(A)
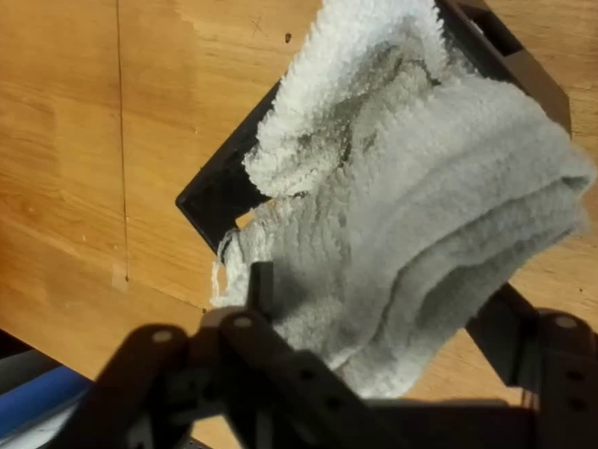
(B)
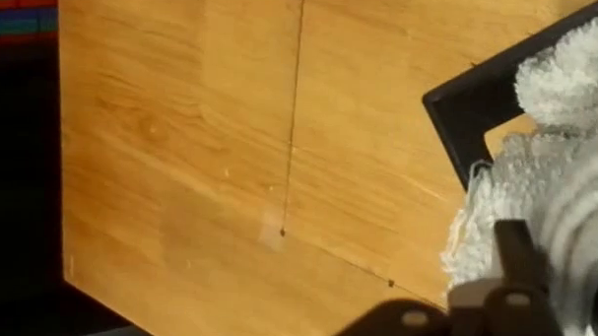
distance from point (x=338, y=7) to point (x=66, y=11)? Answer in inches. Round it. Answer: 10
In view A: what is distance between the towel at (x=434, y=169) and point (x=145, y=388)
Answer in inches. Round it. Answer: 4
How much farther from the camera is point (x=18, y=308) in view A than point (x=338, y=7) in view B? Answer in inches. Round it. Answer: 6
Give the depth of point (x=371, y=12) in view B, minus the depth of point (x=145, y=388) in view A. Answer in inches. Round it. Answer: 12
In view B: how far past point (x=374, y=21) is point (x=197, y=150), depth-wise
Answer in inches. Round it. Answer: 5
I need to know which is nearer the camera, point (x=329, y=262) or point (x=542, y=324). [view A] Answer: point (x=542, y=324)
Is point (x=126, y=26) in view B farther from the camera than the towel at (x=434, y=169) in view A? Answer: yes
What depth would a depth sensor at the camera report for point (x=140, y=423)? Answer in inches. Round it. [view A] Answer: 3
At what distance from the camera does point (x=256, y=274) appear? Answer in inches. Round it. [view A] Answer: 6
